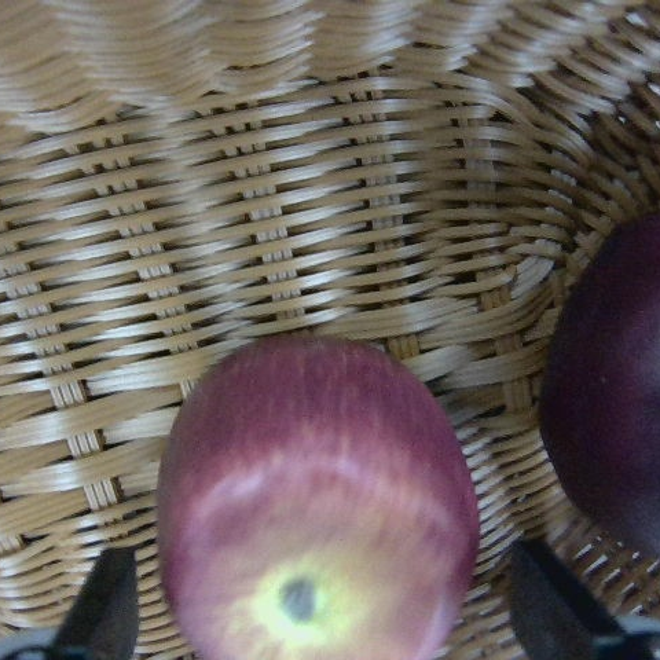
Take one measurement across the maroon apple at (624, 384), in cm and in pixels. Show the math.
True span ≈ 7.6 cm
Endpoints: (624, 223), (624, 545)
Span in pixels = 545 − 223 = 322 px
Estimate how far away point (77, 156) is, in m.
0.157
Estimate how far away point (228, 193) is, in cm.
16.5
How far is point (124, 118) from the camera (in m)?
0.157
